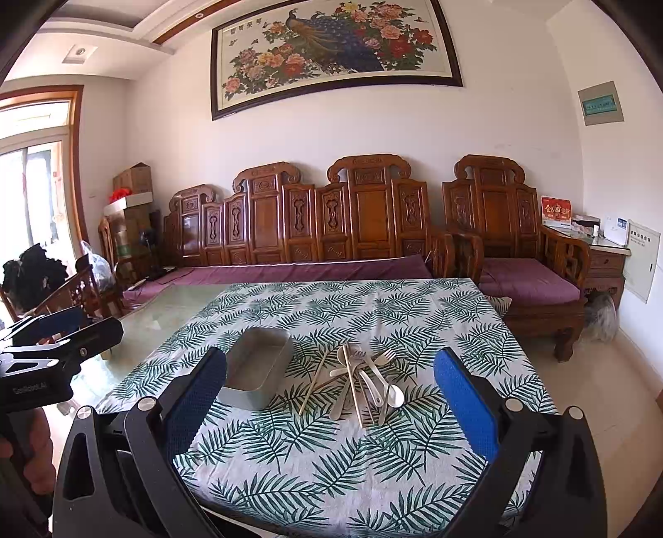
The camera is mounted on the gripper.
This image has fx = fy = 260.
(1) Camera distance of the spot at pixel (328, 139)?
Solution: Roughly 1.515m
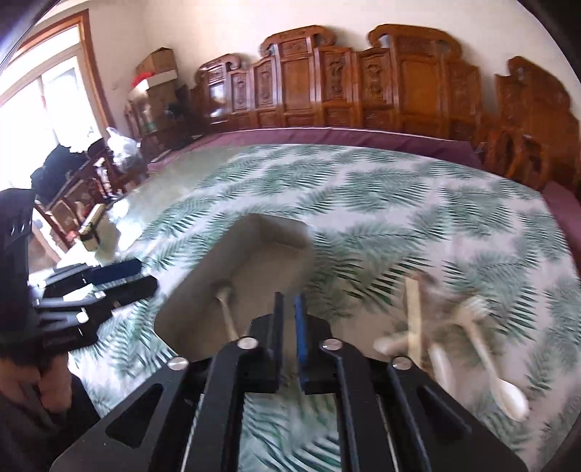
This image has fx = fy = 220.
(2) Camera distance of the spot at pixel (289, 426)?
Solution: Roughly 0.158m
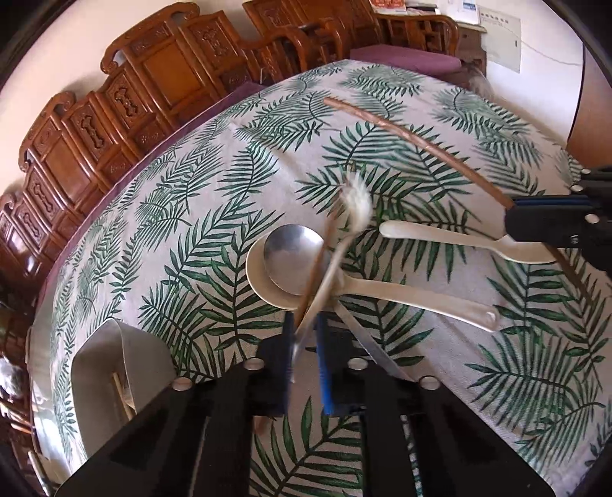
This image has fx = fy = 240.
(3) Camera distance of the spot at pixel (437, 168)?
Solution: Roughly 0.184m
